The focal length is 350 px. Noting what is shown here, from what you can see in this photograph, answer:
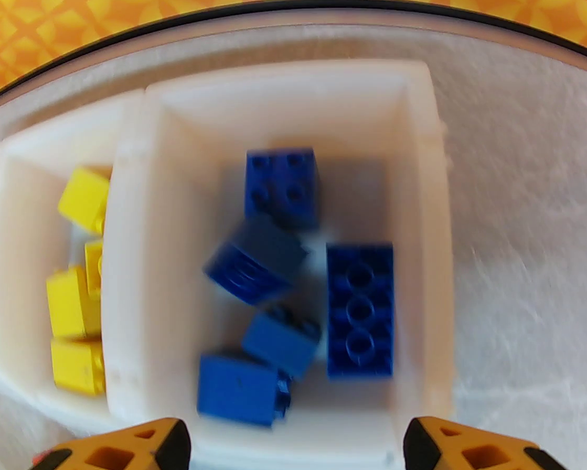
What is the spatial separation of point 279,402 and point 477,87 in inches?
8.77

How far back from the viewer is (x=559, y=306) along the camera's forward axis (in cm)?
16.3

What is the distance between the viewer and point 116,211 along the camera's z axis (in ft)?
0.423

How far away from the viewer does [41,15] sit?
207 millimetres

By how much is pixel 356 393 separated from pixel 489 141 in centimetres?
16.8

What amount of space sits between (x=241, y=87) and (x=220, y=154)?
62mm

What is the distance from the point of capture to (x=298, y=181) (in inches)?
6.14

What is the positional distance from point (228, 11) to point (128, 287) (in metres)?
0.246

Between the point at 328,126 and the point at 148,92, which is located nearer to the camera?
the point at 148,92

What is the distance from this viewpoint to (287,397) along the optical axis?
6.24 inches

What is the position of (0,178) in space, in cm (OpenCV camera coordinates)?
(-17.7, -3.7, 15.1)

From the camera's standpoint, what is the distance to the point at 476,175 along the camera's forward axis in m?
0.185

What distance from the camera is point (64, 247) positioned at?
212mm

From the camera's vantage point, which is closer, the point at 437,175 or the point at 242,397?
the point at 437,175

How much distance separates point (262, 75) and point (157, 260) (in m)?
0.084

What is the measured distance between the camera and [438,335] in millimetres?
104

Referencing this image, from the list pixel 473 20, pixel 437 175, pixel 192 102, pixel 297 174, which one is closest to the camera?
pixel 437 175

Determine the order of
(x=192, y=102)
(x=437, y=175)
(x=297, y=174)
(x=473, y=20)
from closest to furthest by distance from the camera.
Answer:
(x=437, y=175) < (x=192, y=102) < (x=297, y=174) < (x=473, y=20)

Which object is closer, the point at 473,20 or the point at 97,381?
the point at 97,381

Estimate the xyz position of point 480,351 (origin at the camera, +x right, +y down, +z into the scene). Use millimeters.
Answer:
(105, 64, 168)

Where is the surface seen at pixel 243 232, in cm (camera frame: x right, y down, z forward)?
(-2.1, -0.1, 14.7)

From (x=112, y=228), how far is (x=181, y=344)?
61 millimetres

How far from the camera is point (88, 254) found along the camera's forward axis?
0.187m
